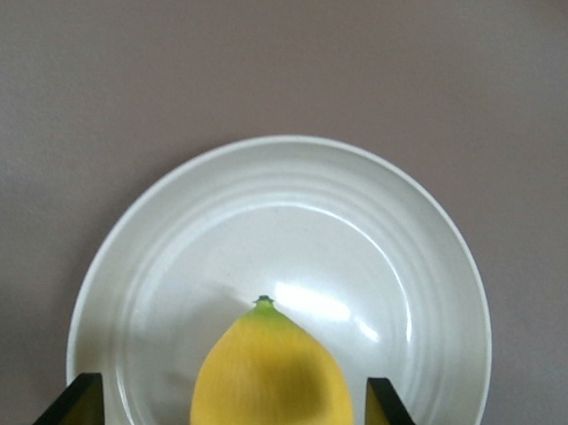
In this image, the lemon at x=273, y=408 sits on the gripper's right.
